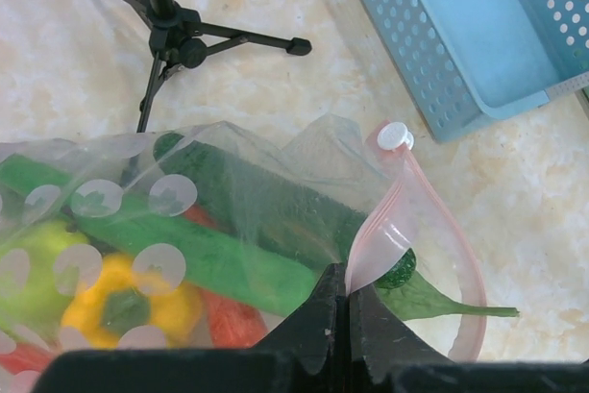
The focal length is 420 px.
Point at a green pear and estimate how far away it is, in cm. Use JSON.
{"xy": [19, 277], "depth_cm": 21.0}
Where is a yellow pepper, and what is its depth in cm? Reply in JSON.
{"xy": [129, 302], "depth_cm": 20.6}
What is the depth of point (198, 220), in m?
0.22
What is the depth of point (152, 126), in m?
0.33
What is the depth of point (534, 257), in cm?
40.1
